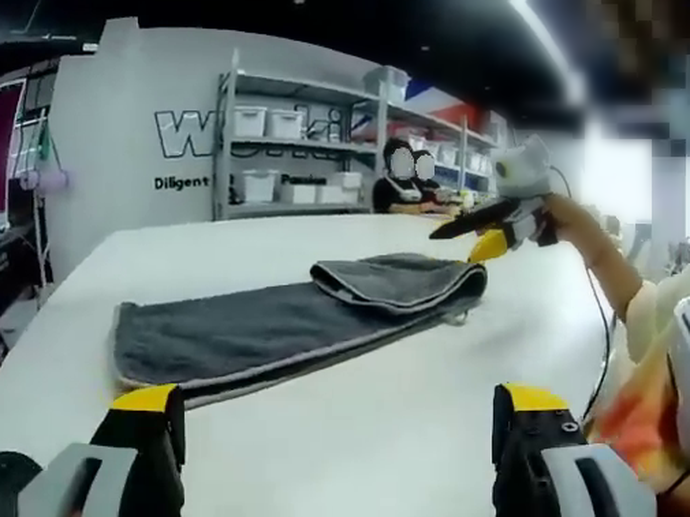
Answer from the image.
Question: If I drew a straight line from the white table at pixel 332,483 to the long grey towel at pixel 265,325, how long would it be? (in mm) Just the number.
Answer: 170

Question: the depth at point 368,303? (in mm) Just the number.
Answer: 310

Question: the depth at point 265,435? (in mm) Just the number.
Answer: 163

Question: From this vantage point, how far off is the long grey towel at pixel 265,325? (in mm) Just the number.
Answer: 271

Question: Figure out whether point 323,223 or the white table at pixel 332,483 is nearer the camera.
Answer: white table at pixel 332,483

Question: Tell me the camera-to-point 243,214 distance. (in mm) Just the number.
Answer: 2671

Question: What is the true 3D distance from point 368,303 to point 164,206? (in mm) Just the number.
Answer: 2657

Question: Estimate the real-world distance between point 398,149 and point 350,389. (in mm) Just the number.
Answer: 1883

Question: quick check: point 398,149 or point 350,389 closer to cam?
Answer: point 350,389

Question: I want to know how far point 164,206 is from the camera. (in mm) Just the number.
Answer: 2287

